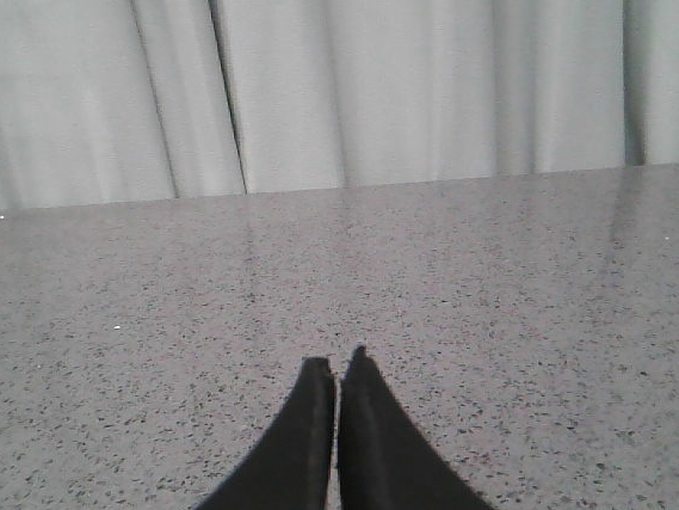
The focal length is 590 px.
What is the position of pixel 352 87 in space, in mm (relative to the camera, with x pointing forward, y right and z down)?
(599, 13, -172)

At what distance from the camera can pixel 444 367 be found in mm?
299

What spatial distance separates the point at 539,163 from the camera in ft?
2.00

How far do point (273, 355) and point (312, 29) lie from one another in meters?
0.36

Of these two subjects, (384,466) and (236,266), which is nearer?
(384,466)

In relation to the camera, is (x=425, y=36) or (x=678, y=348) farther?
(x=425, y=36)

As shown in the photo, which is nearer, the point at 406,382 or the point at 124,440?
the point at 124,440

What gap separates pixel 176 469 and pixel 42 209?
46.0 centimetres

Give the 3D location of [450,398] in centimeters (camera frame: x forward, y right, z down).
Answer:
(27.6, 5.1, 6.6)

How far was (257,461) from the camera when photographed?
78mm

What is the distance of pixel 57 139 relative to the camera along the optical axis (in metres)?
0.59

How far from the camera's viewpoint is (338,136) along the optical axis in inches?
23.78

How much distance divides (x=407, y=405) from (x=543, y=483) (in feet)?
0.22

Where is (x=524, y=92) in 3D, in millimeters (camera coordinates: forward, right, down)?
(592, 187, -164)

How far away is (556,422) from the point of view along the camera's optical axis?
257 millimetres

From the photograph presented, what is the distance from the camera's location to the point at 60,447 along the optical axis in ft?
0.86

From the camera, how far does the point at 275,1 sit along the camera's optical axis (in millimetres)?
541

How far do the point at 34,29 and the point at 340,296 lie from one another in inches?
16.50

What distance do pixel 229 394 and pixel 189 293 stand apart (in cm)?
12.7

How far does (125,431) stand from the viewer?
26.9 centimetres

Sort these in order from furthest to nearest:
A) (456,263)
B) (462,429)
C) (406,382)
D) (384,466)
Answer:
(456,263)
(406,382)
(462,429)
(384,466)

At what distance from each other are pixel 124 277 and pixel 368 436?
1.256 ft

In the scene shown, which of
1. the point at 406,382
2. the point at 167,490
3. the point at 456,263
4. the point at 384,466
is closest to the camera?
the point at 384,466
